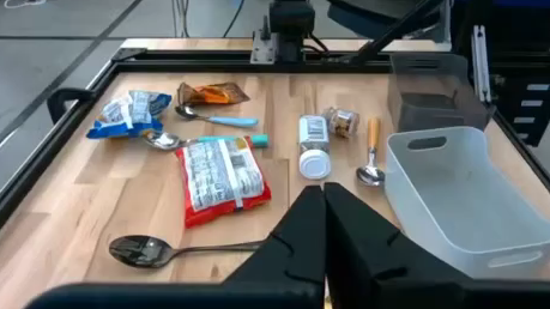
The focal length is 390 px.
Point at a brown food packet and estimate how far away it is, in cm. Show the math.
Pixel: (224, 92)
Endpoints: (177, 94), (245, 94)
Span in pixels = 245 - 177 = 68 px
Actual span ≈ 12.4 cm
Distance = focal length * actual span / span in pixels = 390 * 12.4 / 68 = 71.1 cm
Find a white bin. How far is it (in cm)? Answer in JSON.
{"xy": [466, 216], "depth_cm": 49.2}
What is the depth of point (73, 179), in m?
0.55
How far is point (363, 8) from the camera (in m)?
1.89
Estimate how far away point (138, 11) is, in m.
3.66
